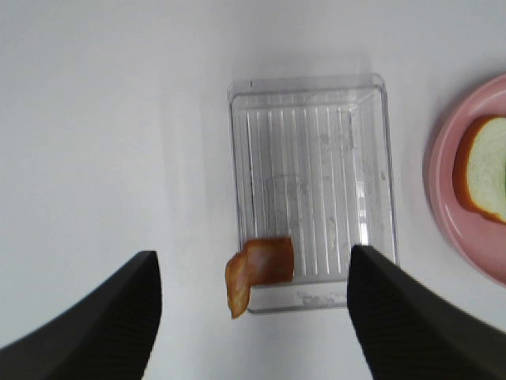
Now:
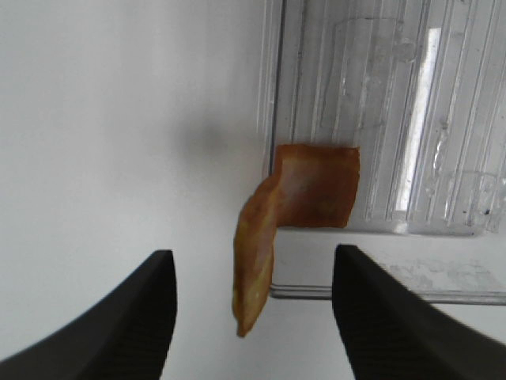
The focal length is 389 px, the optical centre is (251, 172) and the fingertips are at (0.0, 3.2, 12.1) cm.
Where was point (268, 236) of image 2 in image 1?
[243, 278]
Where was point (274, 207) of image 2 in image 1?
[245, 265]
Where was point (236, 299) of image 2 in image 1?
[229, 302]
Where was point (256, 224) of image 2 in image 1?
[234, 269]
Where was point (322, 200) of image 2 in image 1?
[276, 268]
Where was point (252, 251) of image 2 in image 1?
[233, 281]
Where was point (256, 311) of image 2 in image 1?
[240, 311]
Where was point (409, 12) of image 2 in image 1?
[301, 170]
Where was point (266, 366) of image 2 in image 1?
out of view
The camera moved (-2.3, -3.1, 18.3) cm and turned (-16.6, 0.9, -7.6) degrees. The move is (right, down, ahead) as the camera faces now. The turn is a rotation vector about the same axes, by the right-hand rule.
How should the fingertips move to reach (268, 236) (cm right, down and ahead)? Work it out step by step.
Same point in image 1: (243, 278)
Lens distortion: small
Without the rotation = (243, 278) rotated by (16.6, -0.9, 7.6) degrees = (231, 161)
Disparity in y = 161 − 236 = -75 px
Pixels from centre = 161 − 172 = -11 px
Depth = (focal length × move down − pixels from centre × move ahead) ÷ disparity = (389 × (-3.1) − (-11) × 18.3) ÷ (-75) = (-1205.9 − (-201.3)) ÷ (-75) = -1004.6 ÷ (-75) = 13.4 cm
Right of the camera = (x − centre x) × depth ÷ focal length = (268 − 251) × 13.4 ÷ 389 = 0.6 cm
Down from the camera = (y − centre y) × depth ÷ focal length = (236 − 172) × 13.4 ÷ 389 = 2.2 cm
From the fingertips = (right, down, depth) − fingertips = (0.6, 2.2, 13.4) − (0.0, 3.2, 12.1) = (0.6, -1.0, 1.3) cm
Between the fingers? no
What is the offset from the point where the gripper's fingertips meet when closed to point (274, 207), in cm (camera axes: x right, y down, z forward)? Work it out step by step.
Same point in image 1: (245, 265)
Lens distortion: small
Without the rotation = (245, 265) rotated by (16.6, -0.9, 7.6) degrees = (235, 149)
Disparity in y = 149 − 207 = -58 px
Pixels from centre = 149 − 172 = -23 px
Depth = (focal length × move down − pixels from centre × move ahead) ÷ disparity = (389 × (-3.1) − (-23) × 18.3) ÷ (-58) = (-1205.9 − (-420.9)) ÷ (-58) = -785 ÷ (-58) = 13.5 cm
Right of the camera = (x − centre x) × depth ÷ focal length = (274 − 251) × 13.5 ÷ 389 = 0.8 cm
Down from the camera = (y − centre y) × depth ÷ focal length = (207 − 172) × 13.5 ÷ 389 = 1.2 cm
From the fingertips = (right, down, depth) − fingertips = (0.8, 1.2, 13.5) − (0.0, 3.2, 12.1) = (0.8, -2.0, 1.4) cm
Between the fingers? no
